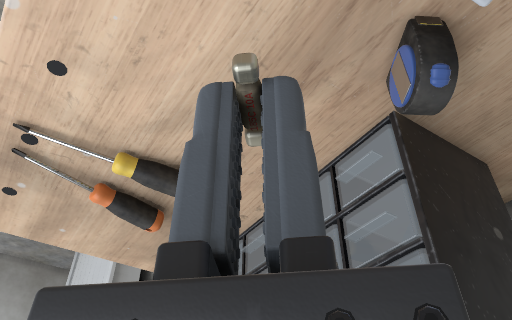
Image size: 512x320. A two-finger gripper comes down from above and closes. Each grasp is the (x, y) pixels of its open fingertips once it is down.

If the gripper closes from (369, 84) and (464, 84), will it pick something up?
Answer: Yes

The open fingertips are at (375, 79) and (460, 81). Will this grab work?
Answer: Yes

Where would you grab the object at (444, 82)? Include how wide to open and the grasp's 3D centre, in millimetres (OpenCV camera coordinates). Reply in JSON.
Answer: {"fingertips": [[376, 70], [462, 81]], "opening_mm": 78, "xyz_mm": [141, -72, 375]}

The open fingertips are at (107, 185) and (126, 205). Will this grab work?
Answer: No

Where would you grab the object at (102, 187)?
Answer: [[84, 192], [101, 177]]

